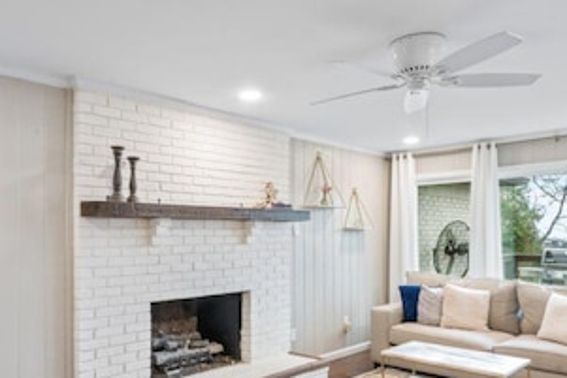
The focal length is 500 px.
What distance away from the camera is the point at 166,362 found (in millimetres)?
3794

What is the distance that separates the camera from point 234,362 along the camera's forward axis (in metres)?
4.24

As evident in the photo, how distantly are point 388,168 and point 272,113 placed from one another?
8.52 feet

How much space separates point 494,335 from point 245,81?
10.7 ft

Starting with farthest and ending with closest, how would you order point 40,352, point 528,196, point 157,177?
point 528,196 → point 157,177 → point 40,352

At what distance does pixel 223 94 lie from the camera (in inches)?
148

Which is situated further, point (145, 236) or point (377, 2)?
point (145, 236)

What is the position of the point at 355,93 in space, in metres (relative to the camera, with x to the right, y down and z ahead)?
(0.47, -0.64, 3.56)

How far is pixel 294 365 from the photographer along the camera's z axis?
13.5 feet

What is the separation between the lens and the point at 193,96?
150 inches

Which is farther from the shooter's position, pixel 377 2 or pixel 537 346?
pixel 537 346

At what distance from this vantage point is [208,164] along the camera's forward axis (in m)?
4.13

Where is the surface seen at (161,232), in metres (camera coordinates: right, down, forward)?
(-0.91, 0.32, 3.59)

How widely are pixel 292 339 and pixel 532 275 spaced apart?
2.66 meters

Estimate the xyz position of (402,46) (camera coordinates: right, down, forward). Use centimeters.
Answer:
(59, -72, 270)

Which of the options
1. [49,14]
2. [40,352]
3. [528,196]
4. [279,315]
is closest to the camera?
[49,14]

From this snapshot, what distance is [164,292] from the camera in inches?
144

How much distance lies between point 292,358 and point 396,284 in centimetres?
229

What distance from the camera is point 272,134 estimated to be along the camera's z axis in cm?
475

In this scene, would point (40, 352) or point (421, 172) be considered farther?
point (421, 172)

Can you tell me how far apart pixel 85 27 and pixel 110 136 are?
3.44 feet

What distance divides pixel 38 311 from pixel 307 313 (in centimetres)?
281

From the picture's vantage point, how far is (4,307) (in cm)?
288
